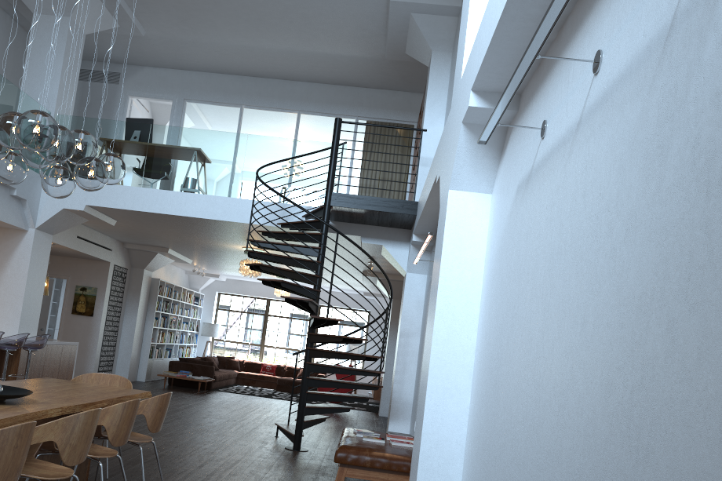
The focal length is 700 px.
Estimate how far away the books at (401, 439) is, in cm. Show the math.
Edge pixels: (386, 438), (413, 441)
Actual span ≈ 29.3 cm
Span in pixels = √((413 − 386)² + (441 − 438)²) = 27 px
Distance = focal length × actual span / span in pixels = 700 × 29.3 / 27 = 759.6 cm
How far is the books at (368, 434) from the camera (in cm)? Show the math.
Edge pixels: (356, 433), (380, 434)
Actual span ≈ 25.4 cm
Span in pixels = √((380 − 356)² + (434 − 433)²) = 24 px
Distance = focal length × actual span / span in pixels = 700 × 25.4 / 24 = 740.8 cm
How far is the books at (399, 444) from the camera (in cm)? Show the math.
Edge pixels: (390, 442), (413, 445)
Actual span ≈ 23.4 cm
Span in pixels = √((413 − 390)² + (445 − 442)²) = 23 px
Distance = focal length × actual span / span in pixels = 700 × 23.4 / 23 = 712.2 cm
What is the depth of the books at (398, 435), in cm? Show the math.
Edge pixels: (386, 435), (413, 436)
Actual span ≈ 29.7 cm
Span in pixels = √((413 − 386)² + (436 − 435)²) = 27 px
Distance = focal length × actual span / span in pixels = 700 × 29.7 / 27 = 770.0 cm
